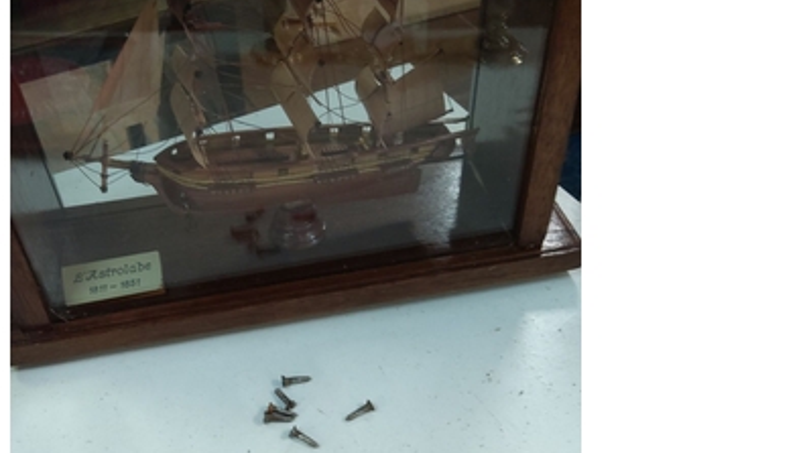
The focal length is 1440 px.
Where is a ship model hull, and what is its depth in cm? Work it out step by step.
Position in the image: (291, 169)
Edges: (137, 177), (450, 153)
Span in pixels = √((450 − 137)² + (177 − 153)²) = 314 px
Physical span ≈ 13.2 cm
Distance = focal length × physical span / span in pixels = 1440 × 13.2 / 314 = 60.5 cm
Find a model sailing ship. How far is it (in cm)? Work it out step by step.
Position in the image: (301, 74)
Edges: (90, 118), (440, 74)
Span in pixels = √((440 − 90)² + (118 − 74)²) = 353 px
Physical span ≈ 14.4 cm
Distance = focal length × physical span / span in pixels = 1440 × 14.4 / 353 = 58.7 cm
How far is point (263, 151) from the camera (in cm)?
60.4
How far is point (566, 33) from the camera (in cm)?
55.1
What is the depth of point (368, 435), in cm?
57.1
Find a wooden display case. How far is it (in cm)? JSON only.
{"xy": [295, 74], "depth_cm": 58.1}
